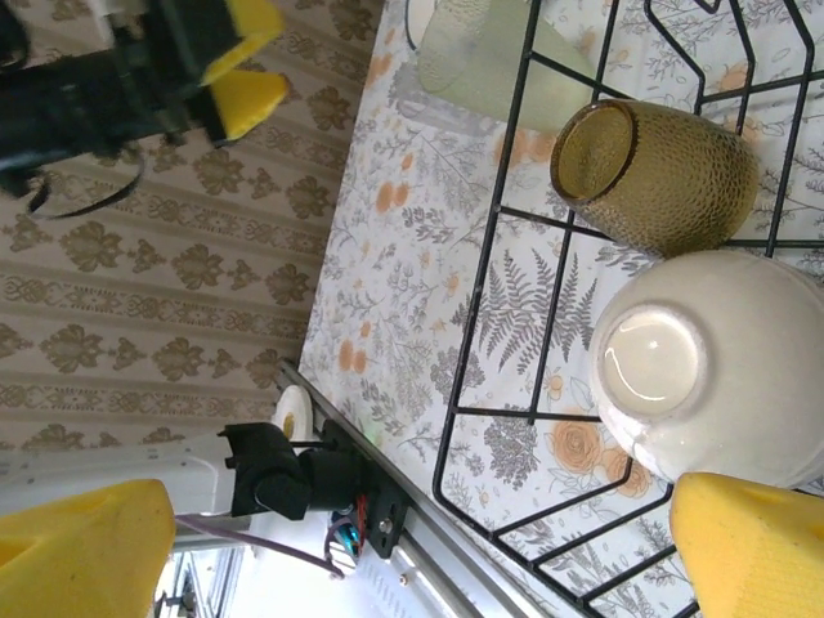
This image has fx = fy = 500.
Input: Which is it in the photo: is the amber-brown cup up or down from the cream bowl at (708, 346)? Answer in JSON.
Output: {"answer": "up"}
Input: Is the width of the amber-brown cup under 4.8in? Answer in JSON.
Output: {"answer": true}
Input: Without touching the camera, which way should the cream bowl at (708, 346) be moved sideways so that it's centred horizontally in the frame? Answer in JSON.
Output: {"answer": "left"}
